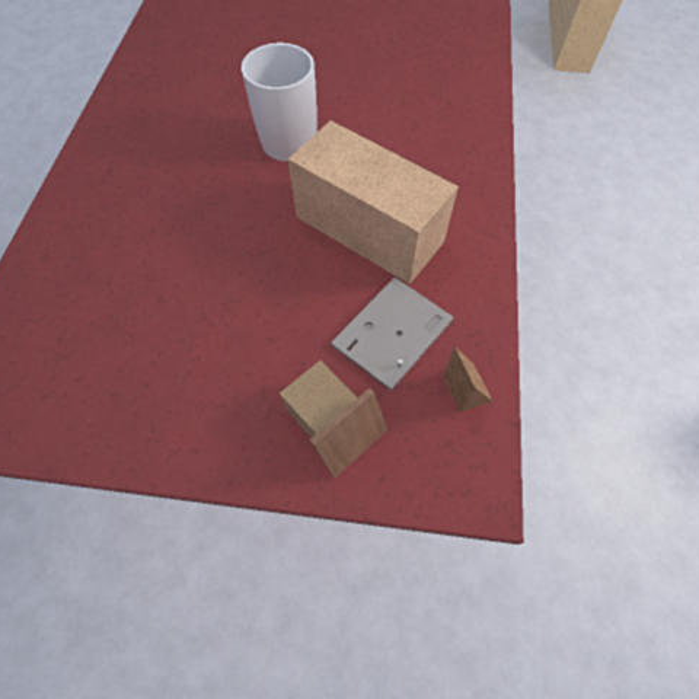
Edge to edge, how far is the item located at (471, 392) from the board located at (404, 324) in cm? 4.0
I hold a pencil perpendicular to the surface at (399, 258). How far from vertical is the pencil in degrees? 90
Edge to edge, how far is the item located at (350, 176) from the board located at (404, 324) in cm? 0.8
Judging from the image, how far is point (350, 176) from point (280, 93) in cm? 19.1
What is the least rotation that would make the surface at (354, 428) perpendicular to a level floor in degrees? 21
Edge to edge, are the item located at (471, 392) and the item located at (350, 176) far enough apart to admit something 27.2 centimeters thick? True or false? false
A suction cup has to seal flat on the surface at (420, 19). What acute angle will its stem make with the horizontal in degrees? 90
